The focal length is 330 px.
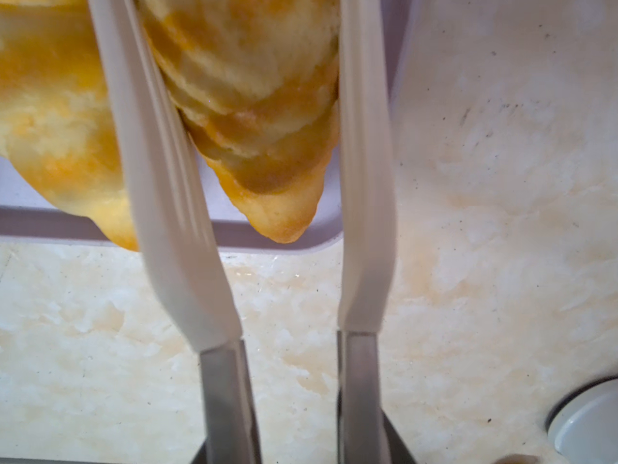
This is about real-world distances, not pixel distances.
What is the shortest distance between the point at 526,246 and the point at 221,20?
0.192m

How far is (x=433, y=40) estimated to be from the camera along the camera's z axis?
0.135 metres

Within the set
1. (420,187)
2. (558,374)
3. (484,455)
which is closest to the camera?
(420,187)

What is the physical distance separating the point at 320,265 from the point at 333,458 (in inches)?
7.28

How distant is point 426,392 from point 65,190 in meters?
0.250

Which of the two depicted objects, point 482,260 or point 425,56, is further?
point 482,260

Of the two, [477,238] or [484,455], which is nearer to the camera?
[477,238]

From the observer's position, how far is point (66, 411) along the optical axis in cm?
20.4

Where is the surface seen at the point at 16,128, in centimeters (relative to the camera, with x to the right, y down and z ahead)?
(-8.9, -2.9, 9.7)

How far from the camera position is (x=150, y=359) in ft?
0.631

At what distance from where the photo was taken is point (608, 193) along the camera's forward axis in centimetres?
18.2

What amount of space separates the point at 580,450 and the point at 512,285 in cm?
16.2

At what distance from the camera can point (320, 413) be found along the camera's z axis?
0.239m

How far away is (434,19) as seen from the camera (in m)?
0.131

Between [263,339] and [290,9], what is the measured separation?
163mm

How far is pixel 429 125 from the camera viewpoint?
15.1 cm

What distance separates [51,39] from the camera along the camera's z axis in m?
0.090

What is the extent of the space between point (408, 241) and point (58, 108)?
158 millimetres

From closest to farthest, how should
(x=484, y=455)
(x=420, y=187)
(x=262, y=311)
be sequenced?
(x=420, y=187) < (x=262, y=311) < (x=484, y=455)

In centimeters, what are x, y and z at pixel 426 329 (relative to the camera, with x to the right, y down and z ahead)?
(7.6, 5.9, 21.2)

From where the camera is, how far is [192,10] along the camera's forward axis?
7.8 centimetres

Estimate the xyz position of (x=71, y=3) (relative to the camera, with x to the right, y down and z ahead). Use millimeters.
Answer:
(-69, -62, 93)

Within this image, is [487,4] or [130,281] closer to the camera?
[487,4]
